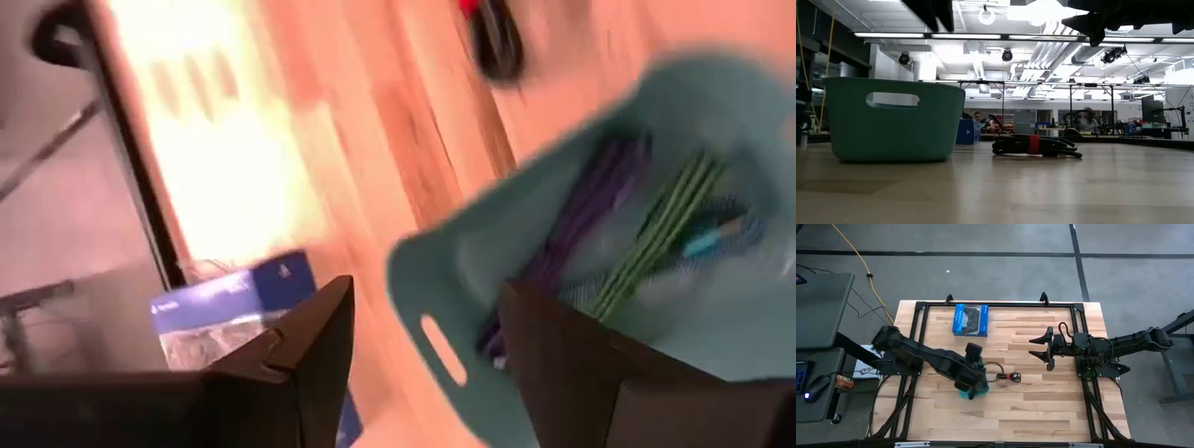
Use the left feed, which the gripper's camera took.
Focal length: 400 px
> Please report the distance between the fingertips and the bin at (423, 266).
Distance is 187 mm.
